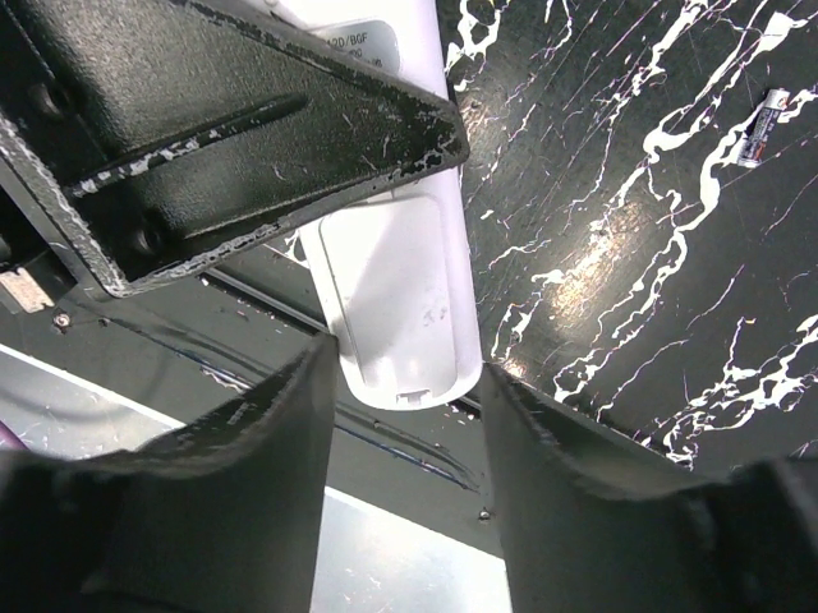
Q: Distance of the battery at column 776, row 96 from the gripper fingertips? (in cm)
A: 27.6 cm.
